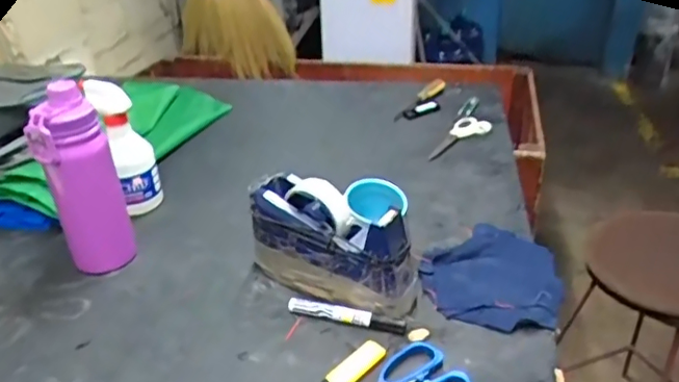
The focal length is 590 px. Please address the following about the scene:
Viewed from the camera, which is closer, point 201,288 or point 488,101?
point 201,288

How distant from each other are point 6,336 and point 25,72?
0.588 metres

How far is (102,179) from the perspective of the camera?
706 millimetres

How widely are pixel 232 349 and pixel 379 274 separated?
0.568 ft

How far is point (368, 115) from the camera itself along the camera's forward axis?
107.8 centimetres

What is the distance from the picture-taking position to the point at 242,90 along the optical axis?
127.5cm

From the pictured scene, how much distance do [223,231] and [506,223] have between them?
39.3 cm

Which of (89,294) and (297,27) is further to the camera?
(297,27)

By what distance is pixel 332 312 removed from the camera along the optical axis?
2.131 ft

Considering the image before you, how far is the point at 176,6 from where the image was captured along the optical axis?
2256mm

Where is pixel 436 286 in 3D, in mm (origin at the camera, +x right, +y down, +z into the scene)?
(112, 110, 677)

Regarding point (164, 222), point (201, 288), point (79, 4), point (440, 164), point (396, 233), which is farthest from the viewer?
point (79, 4)

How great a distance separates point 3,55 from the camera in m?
1.396

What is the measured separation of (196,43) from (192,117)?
102.4 cm

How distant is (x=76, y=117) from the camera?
0.645 meters

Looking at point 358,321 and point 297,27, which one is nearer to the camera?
point 358,321

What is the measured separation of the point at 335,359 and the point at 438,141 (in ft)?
1.936

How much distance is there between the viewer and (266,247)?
69.9 centimetres

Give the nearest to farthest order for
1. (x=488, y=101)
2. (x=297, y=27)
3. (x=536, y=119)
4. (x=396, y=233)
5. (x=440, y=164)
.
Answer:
(x=396, y=233)
(x=440, y=164)
(x=488, y=101)
(x=536, y=119)
(x=297, y=27)

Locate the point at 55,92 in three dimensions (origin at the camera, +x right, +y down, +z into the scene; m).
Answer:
(-0.318, -0.111, 0.656)

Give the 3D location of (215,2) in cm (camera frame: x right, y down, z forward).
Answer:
(-39.9, -60.8, 189.1)

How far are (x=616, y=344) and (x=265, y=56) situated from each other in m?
1.371

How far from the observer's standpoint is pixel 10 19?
1429 millimetres
